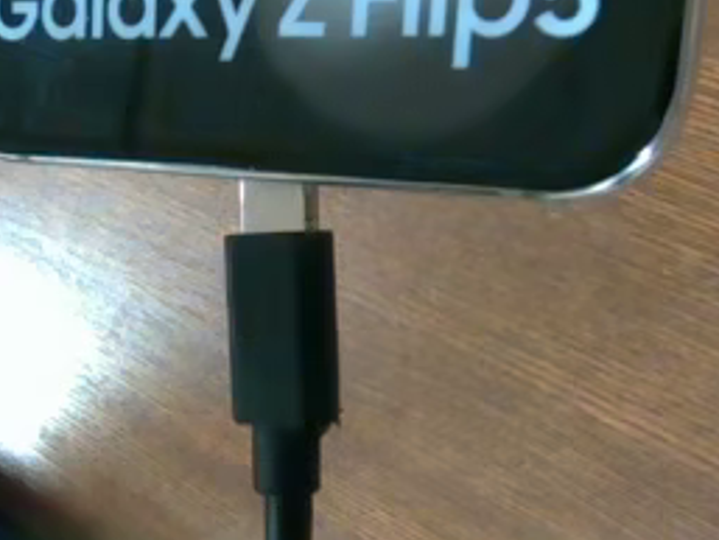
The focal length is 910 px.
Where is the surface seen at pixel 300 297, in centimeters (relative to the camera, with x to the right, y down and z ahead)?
(-0.6, 0.3, 8.8)

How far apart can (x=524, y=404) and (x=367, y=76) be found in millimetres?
241

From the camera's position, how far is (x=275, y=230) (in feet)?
0.29

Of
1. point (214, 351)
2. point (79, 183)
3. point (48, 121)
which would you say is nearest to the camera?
point (48, 121)

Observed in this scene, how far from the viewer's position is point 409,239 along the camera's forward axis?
32.0cm

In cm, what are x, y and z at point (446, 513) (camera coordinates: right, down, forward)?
(2.9, 8.3, 31.1)

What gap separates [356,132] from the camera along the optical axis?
0.07 m

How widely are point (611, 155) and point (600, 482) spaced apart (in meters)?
0.24

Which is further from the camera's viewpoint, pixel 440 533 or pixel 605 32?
pixel 440 533

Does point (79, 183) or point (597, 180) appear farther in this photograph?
point (79, 183)

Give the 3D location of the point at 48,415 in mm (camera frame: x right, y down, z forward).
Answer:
(-134, 63, 382)

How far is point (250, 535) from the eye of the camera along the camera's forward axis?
13.41 inches

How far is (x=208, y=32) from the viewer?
8.0 centimetres

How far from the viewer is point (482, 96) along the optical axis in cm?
7.1

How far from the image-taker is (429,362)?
1.034 feet

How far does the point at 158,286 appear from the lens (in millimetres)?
361

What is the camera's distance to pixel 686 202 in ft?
0.93

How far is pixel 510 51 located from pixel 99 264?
0.33m

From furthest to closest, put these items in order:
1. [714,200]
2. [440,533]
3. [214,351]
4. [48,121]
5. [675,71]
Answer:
[214,351]
[440,533]
[714,200]
[48,121]
[675,71]

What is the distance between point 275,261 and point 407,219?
0.768 ft

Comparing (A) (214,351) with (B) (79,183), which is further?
(B) (79,183)
